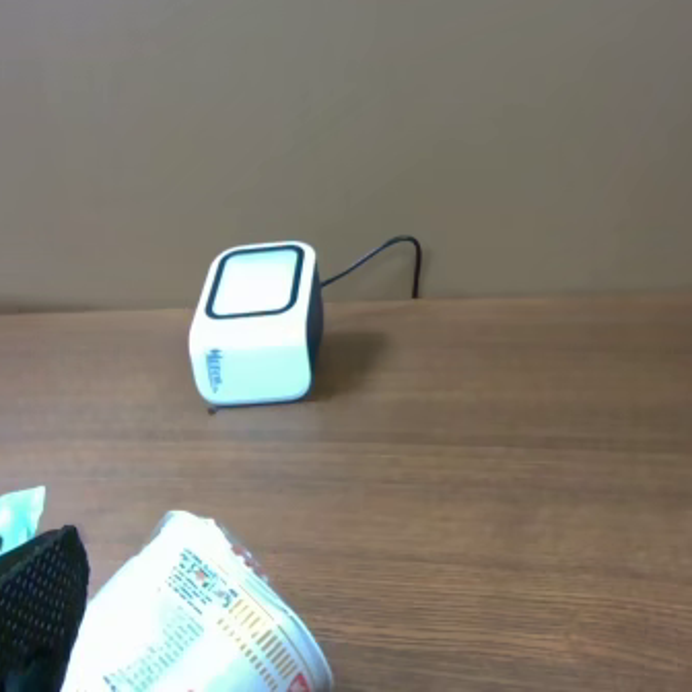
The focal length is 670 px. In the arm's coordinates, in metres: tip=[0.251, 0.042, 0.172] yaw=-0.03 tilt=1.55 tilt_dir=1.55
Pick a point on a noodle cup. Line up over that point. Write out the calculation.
Noodle cup: pixel (198, 610)
Where the gripper would land: below the image
Gap right in the image ~ -0.086 m
Gap up in the image ~ 0.093 m
Image right, in the arm's axes = (cos(yaw), sin(yaw)) = (cos(-0.03), sin(-0.03)) = (1.000, -0.030)
Image up, in the arm's axes = (-sin(yaw), cos(yaw)) = (0.030, 1.000)
Move = gap right * image right + gap up * image up = -0.086 * (1.000, -0.030) + 0.093 * (0.030, 1.000) = (-0.083, 0.096) m
New position = tip + move = (0.251, 0.042) + (-0.083, 0.096) = (0.168, 0.138) m
Distance to move = sqrt((-0.083)**2 + 0.096**2) = 0.127 m
Lined up before moving (within 0.02 m)? 0.127 >= 0.02, so no
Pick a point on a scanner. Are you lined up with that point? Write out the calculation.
Scanner: pixel (258, 322)
Where the gripper would land: below the image
Gap right in the image ~ -0.128 m
Gap up in the image ~ 0.368 m
Image right, in the arm's axes = (cos(yaw), sin(yaw)) = (cos(-0.03), sin(-0.03)) = (1.000, -0.030)
Image up, in the arm's axes = (-sin(yaw), cos(yaw)) = (0.030, 1.000)
Move = gap right * image right + gap up * image up = -0.128 * (1.000, -0.030) + 0.368 * (0.030, 1.000) = (-0.117, 0.372) m
New position = tip + move = (0.251, 0.042) + (-0.117, 0.372) = (0.134, 0.414) m
Distance to move = sqrt((-0.117)**2 + 0.372**2) = 0.390 m
Lined up (within 0.02 m)? 0.390 >= 0.02, so no
